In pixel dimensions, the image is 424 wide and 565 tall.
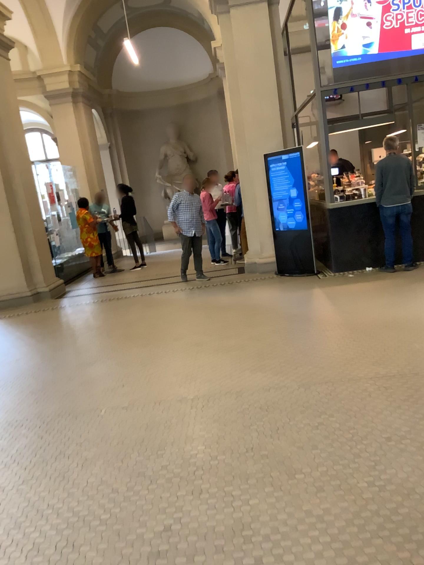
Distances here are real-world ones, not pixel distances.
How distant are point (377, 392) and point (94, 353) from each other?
276 cm

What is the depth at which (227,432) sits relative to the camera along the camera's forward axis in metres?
2.83

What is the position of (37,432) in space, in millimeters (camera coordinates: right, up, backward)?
(-1174, -1017, -3182)

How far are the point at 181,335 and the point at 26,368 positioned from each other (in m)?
1.50

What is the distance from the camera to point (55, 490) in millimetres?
2510

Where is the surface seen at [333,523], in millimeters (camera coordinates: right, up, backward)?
(506, -1016, -1991)

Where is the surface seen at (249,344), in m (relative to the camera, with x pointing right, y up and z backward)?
(0.33, -0.58, -4.30)

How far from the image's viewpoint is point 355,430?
8.68 feet

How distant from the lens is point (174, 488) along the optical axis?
2383mm

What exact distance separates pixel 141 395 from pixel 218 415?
0.75 m

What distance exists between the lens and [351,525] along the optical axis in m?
1.97

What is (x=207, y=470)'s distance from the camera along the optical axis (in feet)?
8.16

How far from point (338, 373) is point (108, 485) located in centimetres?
178

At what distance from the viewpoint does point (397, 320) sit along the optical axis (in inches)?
170

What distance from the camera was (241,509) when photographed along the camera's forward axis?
2.15 m

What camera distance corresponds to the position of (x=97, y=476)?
2.57m

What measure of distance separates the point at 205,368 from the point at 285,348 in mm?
718
